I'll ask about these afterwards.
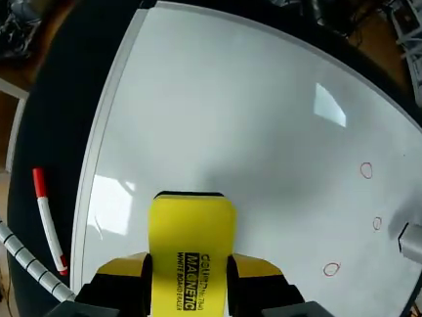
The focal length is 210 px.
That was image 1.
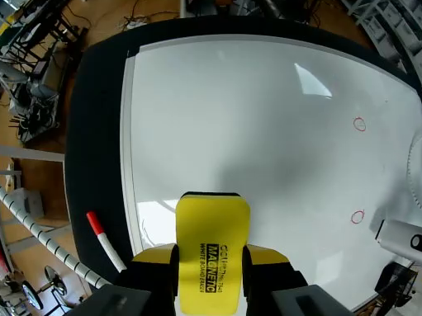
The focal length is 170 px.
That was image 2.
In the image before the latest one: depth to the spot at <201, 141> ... 8.8 inches
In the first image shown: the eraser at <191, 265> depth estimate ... 3.8 inches
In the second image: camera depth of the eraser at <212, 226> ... 3.8 inches
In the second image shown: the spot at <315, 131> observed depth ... 8.6 inches
